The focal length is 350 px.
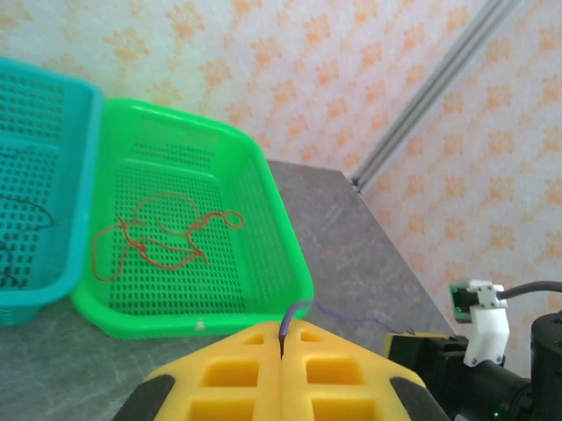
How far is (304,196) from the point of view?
74.0cm

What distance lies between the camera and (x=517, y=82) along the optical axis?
65.9cm

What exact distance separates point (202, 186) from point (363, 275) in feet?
1.103

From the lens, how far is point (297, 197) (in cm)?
72.4

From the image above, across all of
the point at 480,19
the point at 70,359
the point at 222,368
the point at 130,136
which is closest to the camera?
the point at 222,368

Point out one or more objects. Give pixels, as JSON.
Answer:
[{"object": "thin dark-purple strand", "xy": [338, 313]}]

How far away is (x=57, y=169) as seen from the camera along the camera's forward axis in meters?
0.478

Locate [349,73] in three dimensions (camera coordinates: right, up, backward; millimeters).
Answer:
(146, 276, -688)

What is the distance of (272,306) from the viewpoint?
0.441 metres

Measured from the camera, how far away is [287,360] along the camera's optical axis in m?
0.070

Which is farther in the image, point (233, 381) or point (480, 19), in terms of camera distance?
point (480, 19)

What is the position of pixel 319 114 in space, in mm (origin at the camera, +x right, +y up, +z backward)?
(91, 208, -740)

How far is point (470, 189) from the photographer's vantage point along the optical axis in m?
0.724

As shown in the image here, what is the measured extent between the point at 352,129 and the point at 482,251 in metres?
0.383

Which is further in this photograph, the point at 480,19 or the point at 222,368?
the point at 480,19

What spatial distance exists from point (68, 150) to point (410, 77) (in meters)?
0.684

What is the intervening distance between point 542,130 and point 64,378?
808 millimetres

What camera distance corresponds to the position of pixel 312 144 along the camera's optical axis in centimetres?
80.0
